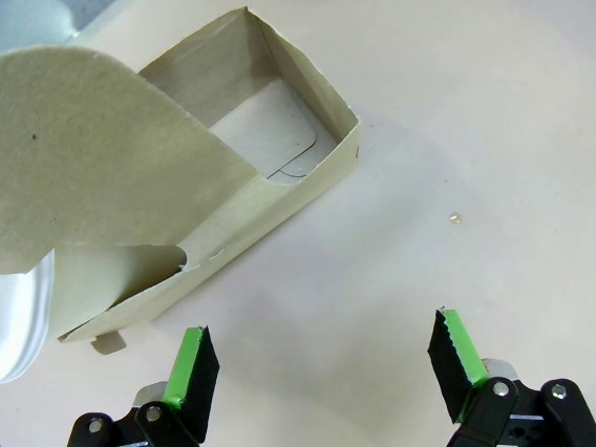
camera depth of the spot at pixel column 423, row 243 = 23.0 cm
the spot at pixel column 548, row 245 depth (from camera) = 21.7 cm
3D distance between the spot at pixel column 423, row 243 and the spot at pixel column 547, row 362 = 12.5 cm
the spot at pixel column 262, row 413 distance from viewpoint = 23.6 cm
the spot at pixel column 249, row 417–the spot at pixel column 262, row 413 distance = 1.0 cm
